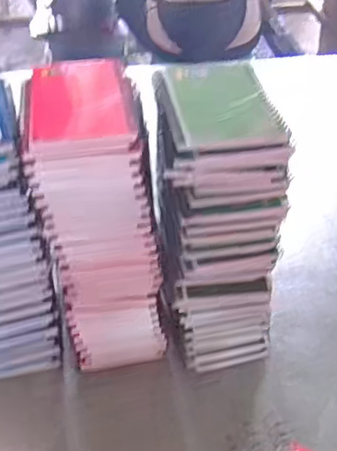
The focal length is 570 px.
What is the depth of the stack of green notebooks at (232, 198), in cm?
57.1
